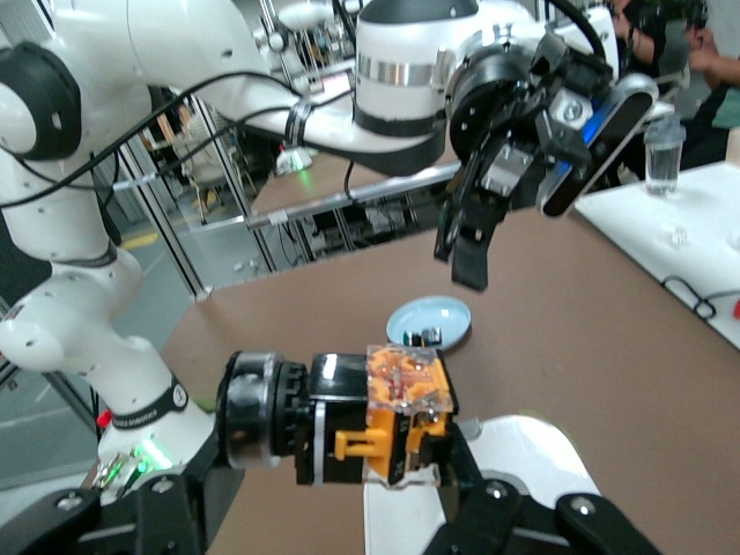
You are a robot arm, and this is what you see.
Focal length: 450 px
What's the 3D distance pixel (178,28) to pixel (189,357)? [inches]
=> 34.2 inches.
I'd like to know which is nearer the camera: pixel (115,82) or pixel (488,370).
=> Pixel (115,82).
How much more remote from the camera is pixel (646,405) than pixel (58,191)? [inches]
=> 4.7 inches.
how far away is pixel (178,28) from the camera in this shot
[inches]
=> 17.0 inches.
How far does pixel (399,31) lie from the point of view of this shot? [inches]
=> 15.1 inches.
